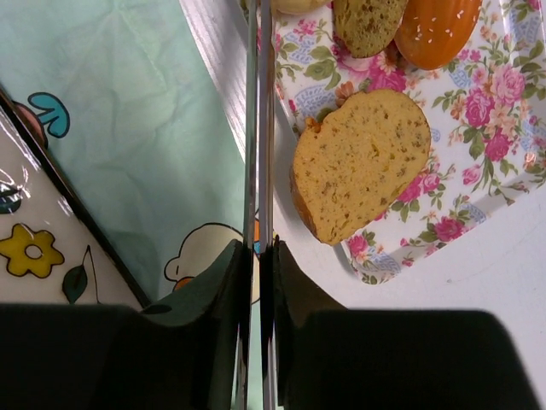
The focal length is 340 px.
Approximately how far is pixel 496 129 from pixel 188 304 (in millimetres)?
298

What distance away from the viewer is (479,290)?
316mm

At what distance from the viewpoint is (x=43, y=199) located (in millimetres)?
183

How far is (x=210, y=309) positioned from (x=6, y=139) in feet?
0.557

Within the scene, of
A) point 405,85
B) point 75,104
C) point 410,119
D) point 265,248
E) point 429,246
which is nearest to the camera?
point 265,248

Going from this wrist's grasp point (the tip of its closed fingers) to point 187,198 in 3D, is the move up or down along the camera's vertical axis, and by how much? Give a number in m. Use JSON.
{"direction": "up", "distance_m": 0.024}

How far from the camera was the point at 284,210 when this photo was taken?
0.241 metres

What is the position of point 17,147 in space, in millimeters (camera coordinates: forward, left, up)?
(174, 135, 33)

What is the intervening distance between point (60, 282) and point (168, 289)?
6.4 centimetres

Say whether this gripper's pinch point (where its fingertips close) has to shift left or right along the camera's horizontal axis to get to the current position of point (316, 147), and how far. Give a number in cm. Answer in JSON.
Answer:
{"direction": "right", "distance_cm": 3.2}

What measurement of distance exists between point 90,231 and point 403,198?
222mm

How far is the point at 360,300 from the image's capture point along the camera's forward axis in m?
0.278

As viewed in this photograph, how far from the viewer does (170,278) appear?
0.227 m

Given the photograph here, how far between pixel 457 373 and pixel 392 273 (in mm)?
246

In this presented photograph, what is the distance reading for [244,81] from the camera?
0.700ft

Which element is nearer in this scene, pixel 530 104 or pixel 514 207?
pixel 530 104

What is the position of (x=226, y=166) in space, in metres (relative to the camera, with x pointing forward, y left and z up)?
(0.222, 0.031, 0.029)

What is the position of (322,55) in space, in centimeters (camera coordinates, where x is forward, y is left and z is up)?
(22.1, -3.2, 10.2)

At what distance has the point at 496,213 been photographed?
29.9 cm

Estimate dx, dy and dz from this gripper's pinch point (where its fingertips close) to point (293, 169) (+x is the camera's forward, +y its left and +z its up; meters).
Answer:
(0.042, -0.018, 0.040)

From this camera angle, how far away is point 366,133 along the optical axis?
0.209 meters

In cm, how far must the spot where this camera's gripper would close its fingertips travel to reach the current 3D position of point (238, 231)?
8.7

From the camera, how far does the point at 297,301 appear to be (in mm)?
81

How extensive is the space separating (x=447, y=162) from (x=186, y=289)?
250 millimetres

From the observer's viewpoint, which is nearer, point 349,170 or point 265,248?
point 265,248

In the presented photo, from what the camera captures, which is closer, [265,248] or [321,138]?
[265,248]

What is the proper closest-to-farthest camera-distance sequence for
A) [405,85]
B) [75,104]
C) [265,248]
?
[265,248] → [75,104] → [405,85]
